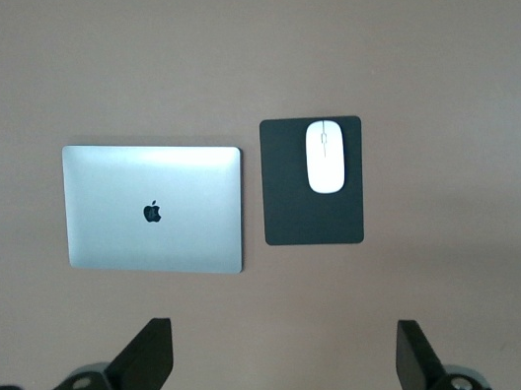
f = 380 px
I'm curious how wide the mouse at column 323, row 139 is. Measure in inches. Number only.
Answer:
2.3
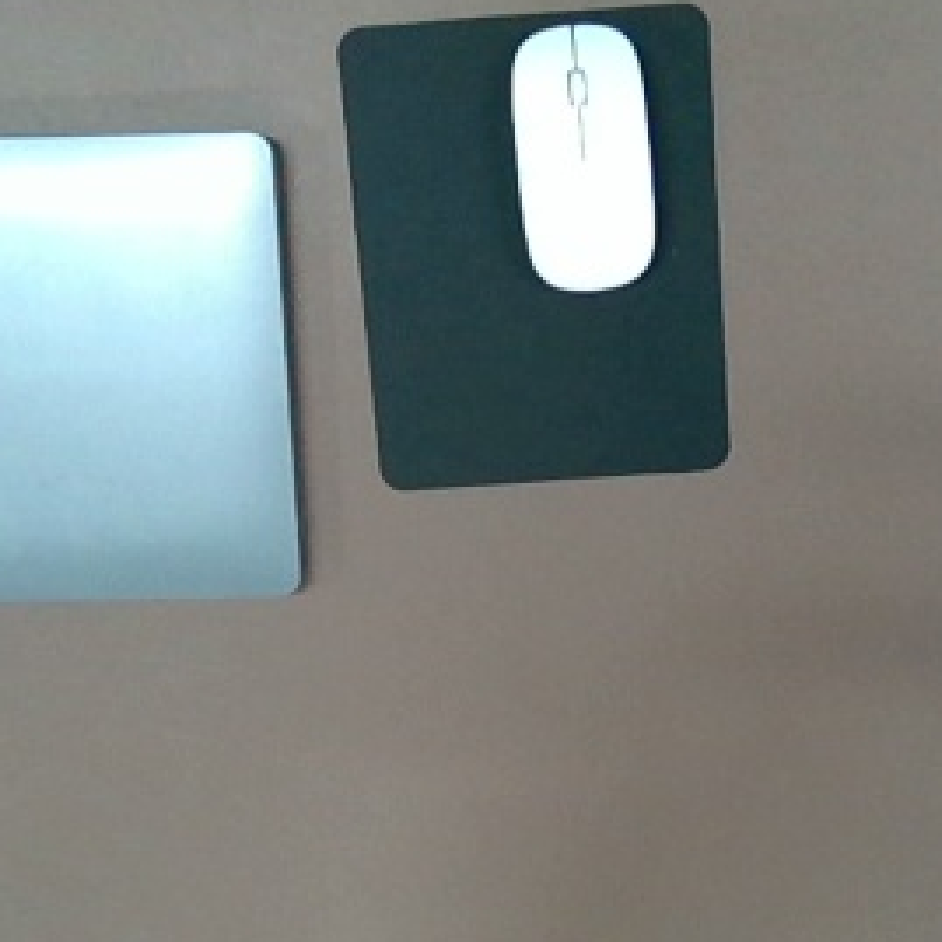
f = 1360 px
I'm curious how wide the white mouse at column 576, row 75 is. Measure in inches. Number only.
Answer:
2.3
